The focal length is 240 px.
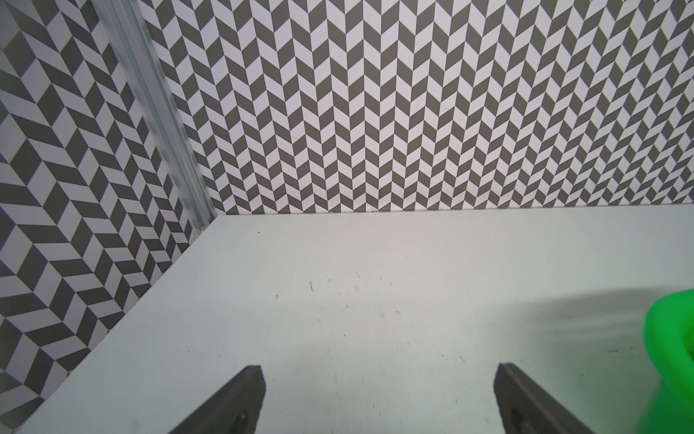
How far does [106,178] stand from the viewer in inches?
12.44

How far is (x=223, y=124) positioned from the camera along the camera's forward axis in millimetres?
410

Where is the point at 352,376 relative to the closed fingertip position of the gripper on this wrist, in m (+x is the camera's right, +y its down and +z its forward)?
(-0.007, 0.077, 0.125)

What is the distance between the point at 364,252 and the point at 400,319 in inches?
4.64

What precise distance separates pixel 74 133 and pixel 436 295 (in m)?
0.46

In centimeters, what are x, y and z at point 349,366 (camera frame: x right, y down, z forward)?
(-1.0, 12.3, 22.8)

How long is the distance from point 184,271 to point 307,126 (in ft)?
0.93

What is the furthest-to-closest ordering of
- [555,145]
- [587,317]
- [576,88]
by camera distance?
1. [555,145]
2. [576,88]
3. [587,317]

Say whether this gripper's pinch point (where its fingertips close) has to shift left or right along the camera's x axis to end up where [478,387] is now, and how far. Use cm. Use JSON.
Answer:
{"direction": "right", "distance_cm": 10.1}

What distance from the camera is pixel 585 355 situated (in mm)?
228

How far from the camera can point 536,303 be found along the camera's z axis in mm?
279

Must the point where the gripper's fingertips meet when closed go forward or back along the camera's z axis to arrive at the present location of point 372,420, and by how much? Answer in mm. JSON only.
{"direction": "forward", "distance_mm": 96}

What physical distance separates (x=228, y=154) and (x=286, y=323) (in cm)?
31.7

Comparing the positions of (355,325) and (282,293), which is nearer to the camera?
(355,325)

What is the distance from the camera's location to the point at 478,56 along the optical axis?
0.38 metres

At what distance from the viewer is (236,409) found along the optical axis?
75mm

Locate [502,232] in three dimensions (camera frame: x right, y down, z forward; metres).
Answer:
(0.234, 0.009, 0.399)

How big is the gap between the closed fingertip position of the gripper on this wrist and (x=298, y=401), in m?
0.15

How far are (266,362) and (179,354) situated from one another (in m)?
0.10

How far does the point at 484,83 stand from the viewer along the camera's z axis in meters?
0.40

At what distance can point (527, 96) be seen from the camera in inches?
16.41

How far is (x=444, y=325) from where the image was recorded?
0.845ft

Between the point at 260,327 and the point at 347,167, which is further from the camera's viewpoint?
the point at 347,167

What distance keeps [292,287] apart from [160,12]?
15.70 inches

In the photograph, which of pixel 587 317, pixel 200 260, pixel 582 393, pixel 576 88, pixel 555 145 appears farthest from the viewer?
pixel 555 145

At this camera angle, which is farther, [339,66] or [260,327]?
[339,66]

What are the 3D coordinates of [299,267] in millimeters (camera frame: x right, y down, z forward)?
(-82, 54, 334)
